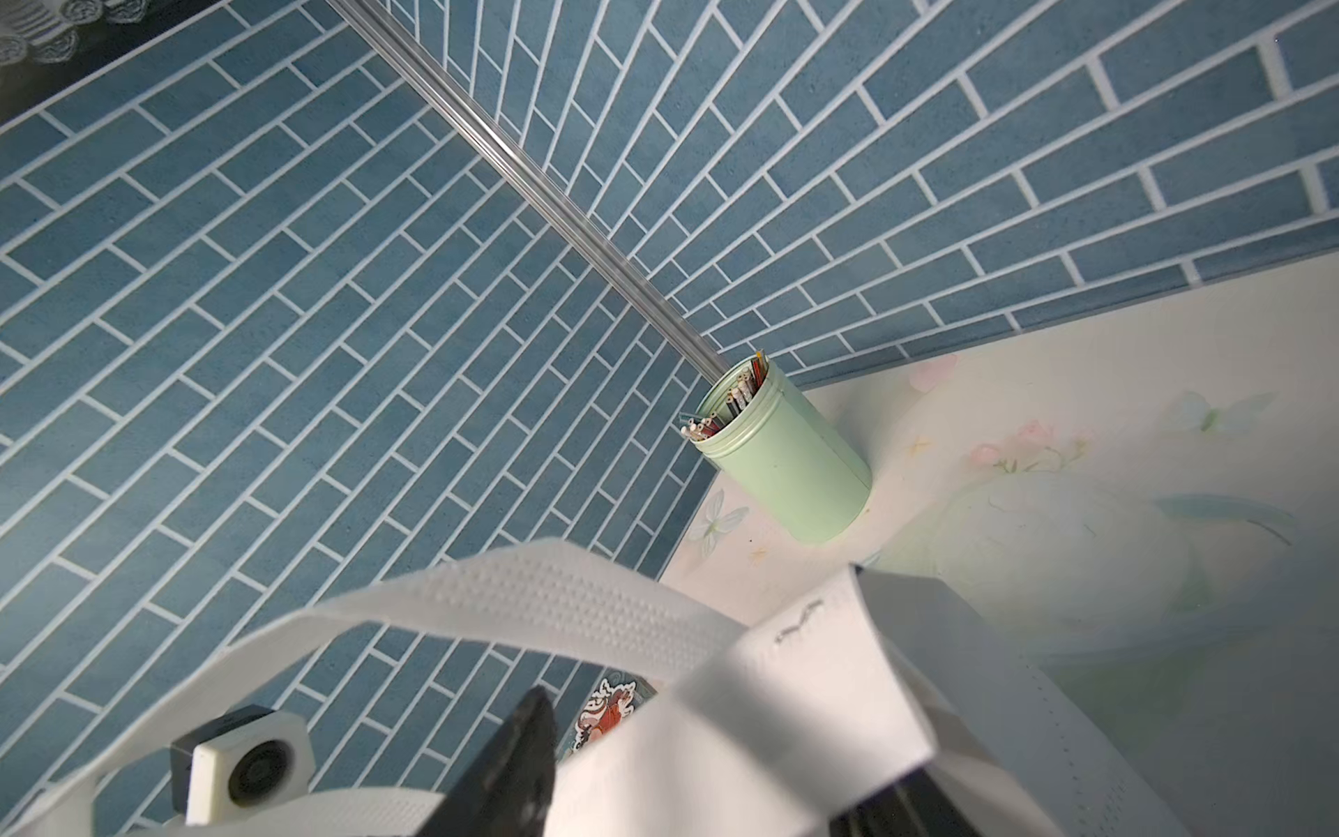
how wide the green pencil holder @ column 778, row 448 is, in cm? 9.8
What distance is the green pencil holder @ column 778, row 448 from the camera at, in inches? 17.0
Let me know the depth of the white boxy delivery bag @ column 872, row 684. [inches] 3.0
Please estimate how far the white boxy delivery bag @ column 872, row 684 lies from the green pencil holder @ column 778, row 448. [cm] 36.1
